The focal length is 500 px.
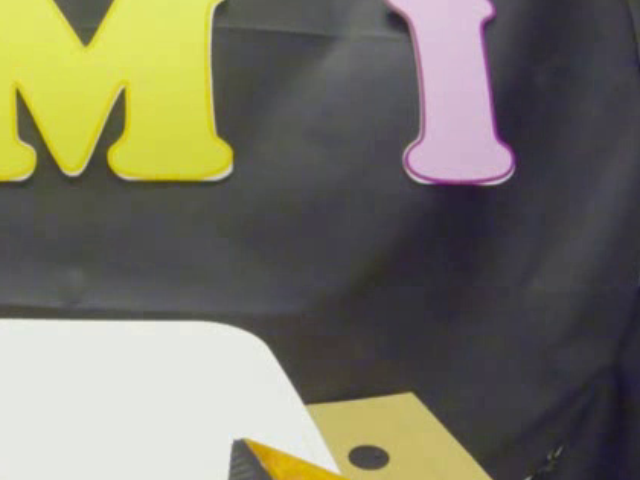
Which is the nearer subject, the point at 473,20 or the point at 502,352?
the point at 473,20

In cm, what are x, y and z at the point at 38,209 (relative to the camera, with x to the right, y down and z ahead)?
(-32.2, -4.2, 49.4)

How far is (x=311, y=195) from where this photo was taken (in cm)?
58.8

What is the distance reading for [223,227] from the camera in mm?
567

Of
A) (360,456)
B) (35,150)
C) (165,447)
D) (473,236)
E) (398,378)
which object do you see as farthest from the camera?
(398,378)

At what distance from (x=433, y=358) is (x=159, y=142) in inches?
21.01

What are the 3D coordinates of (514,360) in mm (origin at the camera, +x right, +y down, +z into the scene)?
(345, 210, 742)

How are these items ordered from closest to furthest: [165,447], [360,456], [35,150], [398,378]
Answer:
[165,447] → [35,150] → [360,456] → [398,378]

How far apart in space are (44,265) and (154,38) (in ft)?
1.114

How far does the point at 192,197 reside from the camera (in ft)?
1.806

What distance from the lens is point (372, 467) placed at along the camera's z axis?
1.853 ft

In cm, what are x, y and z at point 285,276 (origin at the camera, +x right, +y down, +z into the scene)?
(-4.2, 5.1, 60.2)

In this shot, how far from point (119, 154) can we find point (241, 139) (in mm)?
144

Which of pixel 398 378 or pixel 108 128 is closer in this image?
pixel 108 128

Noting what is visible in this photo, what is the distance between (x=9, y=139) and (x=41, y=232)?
13.4 cm

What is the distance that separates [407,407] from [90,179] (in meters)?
0.590

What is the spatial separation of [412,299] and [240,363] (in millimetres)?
455

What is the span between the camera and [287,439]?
197 mm

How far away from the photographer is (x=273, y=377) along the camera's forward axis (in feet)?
0.810

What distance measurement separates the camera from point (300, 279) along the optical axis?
1.997 ft

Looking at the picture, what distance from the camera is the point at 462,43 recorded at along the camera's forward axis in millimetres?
582

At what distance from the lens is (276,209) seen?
1.904ft
